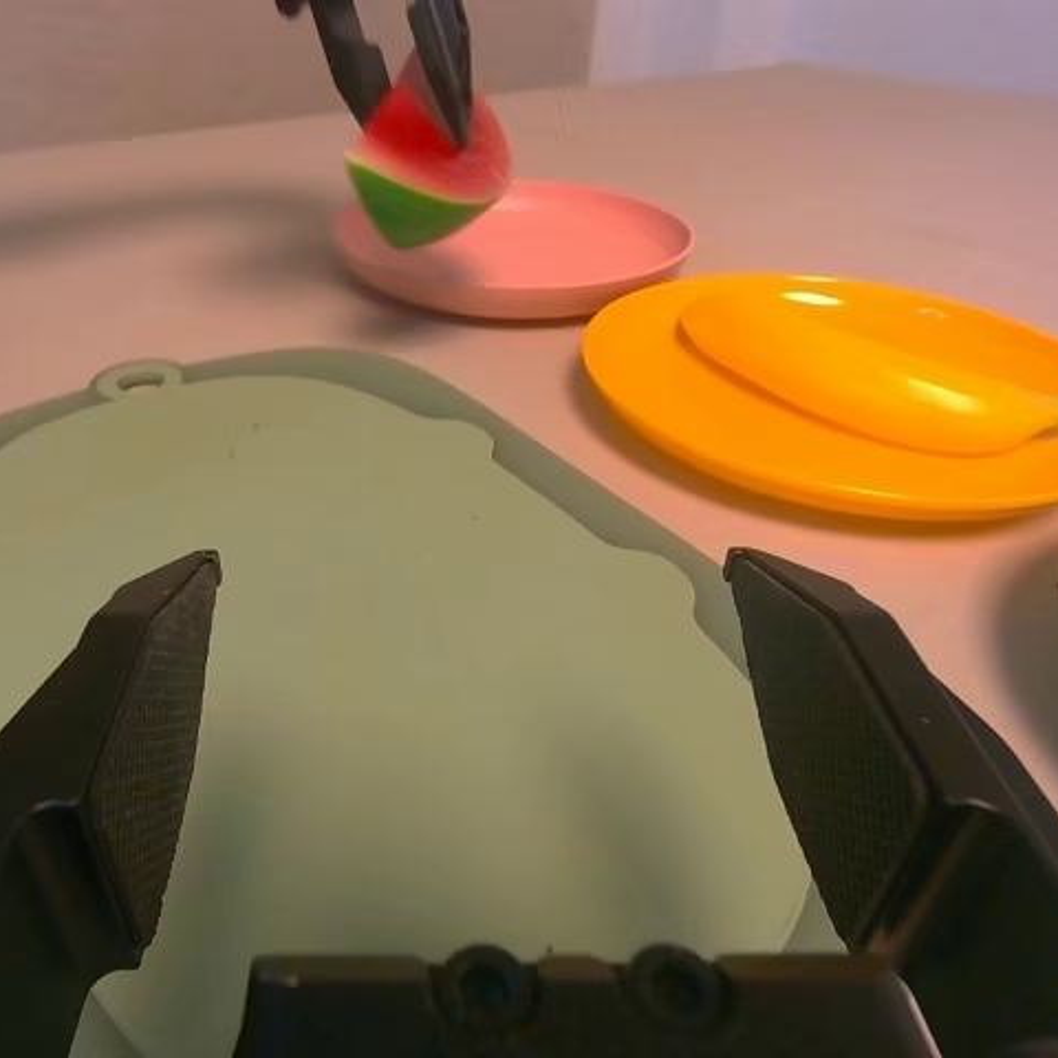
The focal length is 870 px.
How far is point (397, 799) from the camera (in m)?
0.20
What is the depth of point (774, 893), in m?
0.18
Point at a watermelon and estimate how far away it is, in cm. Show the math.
Pixel: (422, 186)
Opposite edges: (366, 123), (489, 206)
Size in the image = sqrt((489 - 366)**2 + (206 - 123)**2) = 148 px
True size ~ 5.8 cm
Depth = focal length * true size / size in the image = 870 * 5.8 / 148 = 34.1 cm
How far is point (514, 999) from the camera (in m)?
0.06
